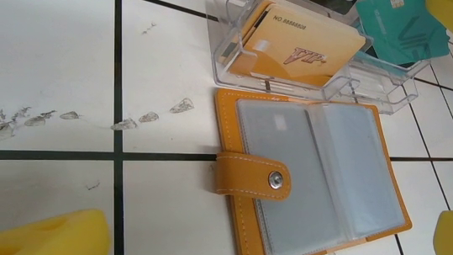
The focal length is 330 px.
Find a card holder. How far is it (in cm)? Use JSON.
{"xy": [325, 148], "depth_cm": 22.7}
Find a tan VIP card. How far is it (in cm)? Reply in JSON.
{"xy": [296, 45], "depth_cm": 21.4}
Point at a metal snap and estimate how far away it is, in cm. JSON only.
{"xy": [275, 177], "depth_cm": 17.9}
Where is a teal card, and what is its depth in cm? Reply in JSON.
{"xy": [392, 29], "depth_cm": 25.9}
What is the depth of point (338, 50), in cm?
23.1
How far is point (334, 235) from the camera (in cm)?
20.1
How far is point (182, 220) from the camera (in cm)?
15.9
